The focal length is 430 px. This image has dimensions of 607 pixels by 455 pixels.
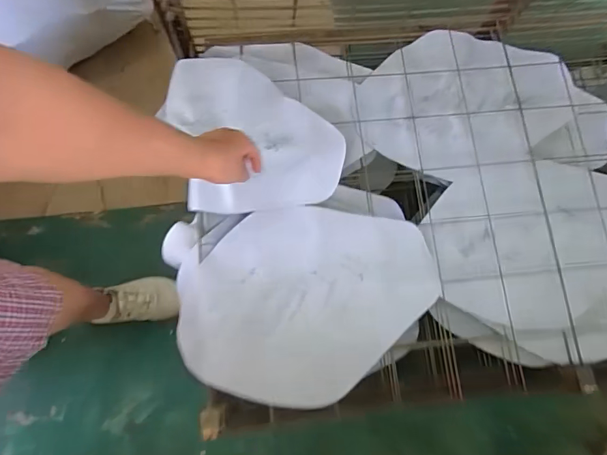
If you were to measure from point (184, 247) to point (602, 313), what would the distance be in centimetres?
70.8

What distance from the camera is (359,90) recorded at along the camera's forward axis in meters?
0.806

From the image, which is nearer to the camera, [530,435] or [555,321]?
[555,321]

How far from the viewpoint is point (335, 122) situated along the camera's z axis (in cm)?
78.1

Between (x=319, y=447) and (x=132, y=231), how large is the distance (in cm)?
64.8

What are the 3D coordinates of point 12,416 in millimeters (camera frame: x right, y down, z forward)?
(-620, 401, 910)

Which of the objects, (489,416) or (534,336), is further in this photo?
(489,416)

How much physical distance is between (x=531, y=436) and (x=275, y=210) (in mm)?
720

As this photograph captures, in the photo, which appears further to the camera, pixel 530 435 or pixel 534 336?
pixel 530 435

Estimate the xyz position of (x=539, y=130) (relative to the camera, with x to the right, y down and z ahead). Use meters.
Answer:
(0.443, -0.182, 0.803)

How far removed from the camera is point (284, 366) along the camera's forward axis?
2.178 ft

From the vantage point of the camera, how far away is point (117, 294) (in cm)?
91.1

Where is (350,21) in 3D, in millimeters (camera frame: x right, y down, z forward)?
(86, -379, 781)

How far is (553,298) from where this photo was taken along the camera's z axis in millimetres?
713

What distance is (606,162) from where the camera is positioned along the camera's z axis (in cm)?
80.0

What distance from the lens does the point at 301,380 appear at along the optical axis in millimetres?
657

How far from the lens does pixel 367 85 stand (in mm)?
805

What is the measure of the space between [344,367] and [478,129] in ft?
1.669

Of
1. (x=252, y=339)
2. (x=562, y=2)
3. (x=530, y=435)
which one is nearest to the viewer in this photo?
(x=252, y=339)

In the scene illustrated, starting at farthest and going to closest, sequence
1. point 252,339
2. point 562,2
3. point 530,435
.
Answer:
point 530,435 → point 562,2 → point 252,339

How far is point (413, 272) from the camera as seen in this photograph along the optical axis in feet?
2.309

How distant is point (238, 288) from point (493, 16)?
0.689 meters

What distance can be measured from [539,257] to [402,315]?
251mm
